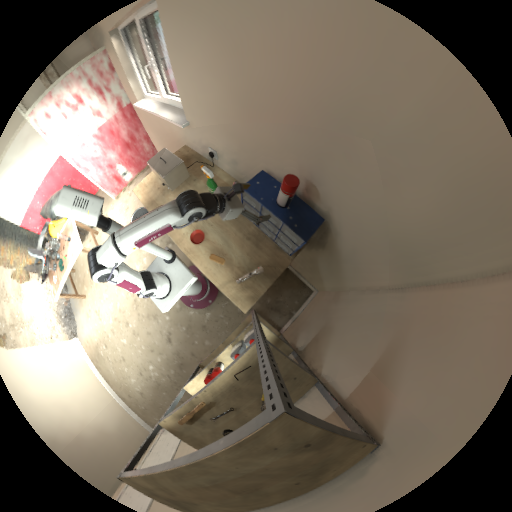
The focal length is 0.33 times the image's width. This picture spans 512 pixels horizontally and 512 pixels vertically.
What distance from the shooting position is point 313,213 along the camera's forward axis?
74.9cm

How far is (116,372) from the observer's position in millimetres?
1436

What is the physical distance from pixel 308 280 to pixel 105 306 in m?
2.674

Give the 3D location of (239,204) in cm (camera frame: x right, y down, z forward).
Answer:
(-5.0, -15.6, 49.6)

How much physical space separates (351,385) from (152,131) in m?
2.812

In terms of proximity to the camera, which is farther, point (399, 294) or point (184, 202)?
point (399, 294)

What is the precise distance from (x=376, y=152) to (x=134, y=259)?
2.407m

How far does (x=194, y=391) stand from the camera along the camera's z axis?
1013 millimetres

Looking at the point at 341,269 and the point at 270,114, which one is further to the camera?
the point at 341,269

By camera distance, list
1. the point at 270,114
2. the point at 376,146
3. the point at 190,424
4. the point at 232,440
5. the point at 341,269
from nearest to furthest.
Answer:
the point at 232,440 → the point at 376,146 → the point at 270,114 → the point at 190,424 → the point at 341,269

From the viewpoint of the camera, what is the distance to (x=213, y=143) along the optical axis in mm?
896

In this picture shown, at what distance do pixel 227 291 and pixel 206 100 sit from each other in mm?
1054

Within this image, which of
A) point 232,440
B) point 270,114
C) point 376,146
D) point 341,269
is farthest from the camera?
point 341,269

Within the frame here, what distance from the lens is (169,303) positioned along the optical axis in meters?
0.888

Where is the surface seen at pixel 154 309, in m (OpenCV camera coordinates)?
(-1.194, 0.629, 1.686)

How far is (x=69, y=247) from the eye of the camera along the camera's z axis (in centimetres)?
115.1

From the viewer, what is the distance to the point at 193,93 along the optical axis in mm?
557

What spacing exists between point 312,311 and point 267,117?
1.493 metres

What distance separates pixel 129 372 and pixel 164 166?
2516 mm

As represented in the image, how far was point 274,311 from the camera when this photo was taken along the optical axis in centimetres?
175.8

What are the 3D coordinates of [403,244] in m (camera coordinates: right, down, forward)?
(0.554, -0.043, 0.469)

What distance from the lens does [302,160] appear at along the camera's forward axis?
0.571 metres

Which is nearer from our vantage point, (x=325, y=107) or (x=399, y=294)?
(x=325, y=107)
